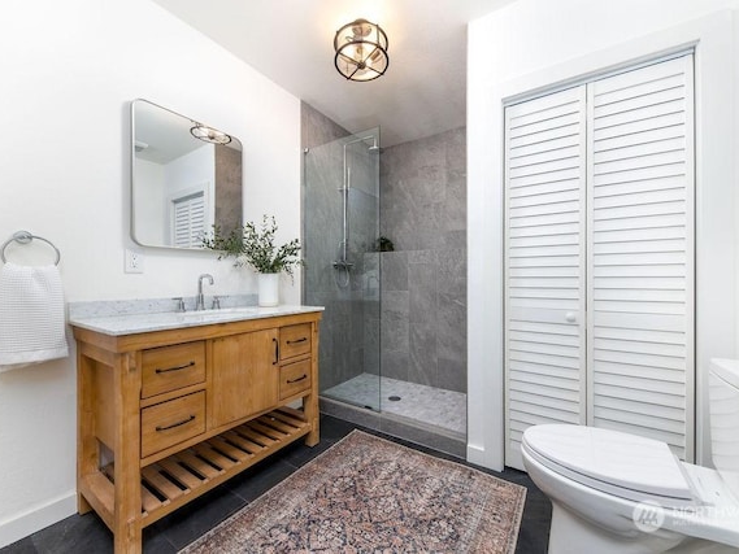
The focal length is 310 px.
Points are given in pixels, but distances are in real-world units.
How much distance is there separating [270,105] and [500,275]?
1986 mm

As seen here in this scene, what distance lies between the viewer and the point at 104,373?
1.33 metres

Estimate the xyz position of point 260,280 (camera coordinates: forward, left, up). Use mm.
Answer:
(2090, 717, -27)

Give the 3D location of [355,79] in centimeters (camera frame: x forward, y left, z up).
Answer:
(189, 8, 119)

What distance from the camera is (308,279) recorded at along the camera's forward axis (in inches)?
102

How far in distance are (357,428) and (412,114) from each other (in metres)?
2.56

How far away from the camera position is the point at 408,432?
1.97 meters

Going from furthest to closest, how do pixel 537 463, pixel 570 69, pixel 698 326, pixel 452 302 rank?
pixel 452 302 → pixel 570 69 → pixel 698 326 → pixel 537 463

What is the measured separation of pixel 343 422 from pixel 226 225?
1563 mm

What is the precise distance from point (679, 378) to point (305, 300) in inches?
87.9

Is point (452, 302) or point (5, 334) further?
point (452, 302)

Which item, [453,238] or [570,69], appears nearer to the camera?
[570,69]

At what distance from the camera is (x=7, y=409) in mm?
1237

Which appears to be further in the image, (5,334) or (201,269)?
(201,269)

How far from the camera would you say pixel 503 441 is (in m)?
1.65

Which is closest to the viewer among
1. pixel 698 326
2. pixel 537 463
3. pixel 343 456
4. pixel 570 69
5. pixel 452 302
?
pixel 537 463

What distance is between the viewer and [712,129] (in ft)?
3.86

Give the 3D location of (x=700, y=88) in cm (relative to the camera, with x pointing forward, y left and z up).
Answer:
(120, -130, 74)

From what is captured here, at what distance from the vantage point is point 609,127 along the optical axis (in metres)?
1.42

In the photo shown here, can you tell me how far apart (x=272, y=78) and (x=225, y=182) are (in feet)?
3.01

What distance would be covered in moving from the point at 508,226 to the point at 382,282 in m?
1.58

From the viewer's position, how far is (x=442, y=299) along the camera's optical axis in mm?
2768

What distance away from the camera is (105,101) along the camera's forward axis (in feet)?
4.90
